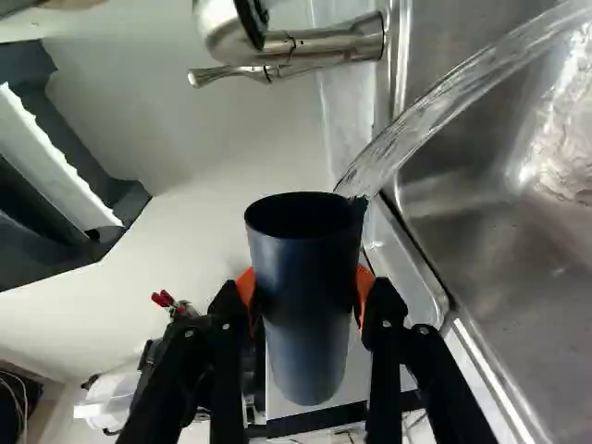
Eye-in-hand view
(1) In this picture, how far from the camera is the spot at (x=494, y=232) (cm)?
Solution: 34.0
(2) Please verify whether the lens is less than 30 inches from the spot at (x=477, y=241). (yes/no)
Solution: yes
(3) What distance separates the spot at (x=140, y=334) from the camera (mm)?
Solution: 935
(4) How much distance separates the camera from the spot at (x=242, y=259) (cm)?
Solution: 71.1
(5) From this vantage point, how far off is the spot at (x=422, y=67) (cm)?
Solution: 28.4
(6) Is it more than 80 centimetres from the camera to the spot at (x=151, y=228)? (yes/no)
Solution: no
